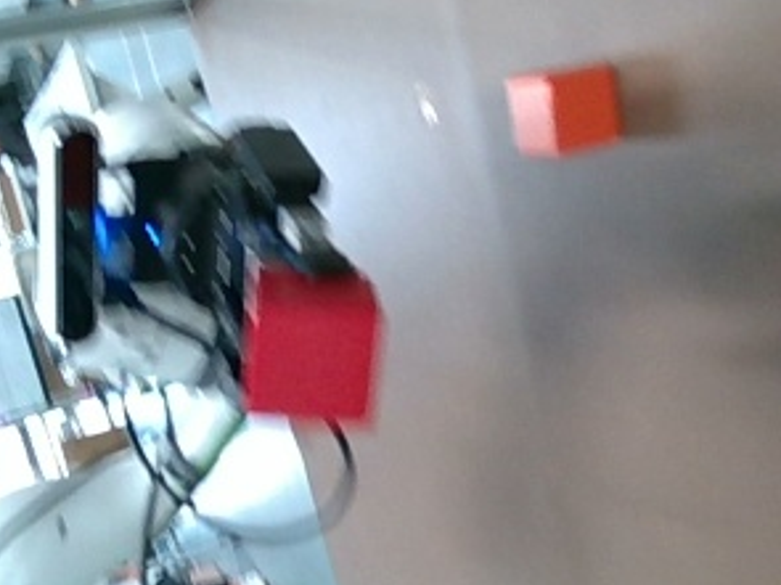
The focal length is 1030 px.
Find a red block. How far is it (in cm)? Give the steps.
Pixel: (565, 112)
Opposite edges: (512, 117), (617, 105)
Apparent span = sqrt((617 - 512)^2 + (117 - 105)^2) = 106 px
True span ≈ 6.6 cm
Depth = focal length * true span / apparent span = 1030 * 6.6 / 106 = 64.1 cm
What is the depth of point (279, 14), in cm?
111.0
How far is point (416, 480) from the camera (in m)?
1.133
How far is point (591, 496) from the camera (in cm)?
79.9
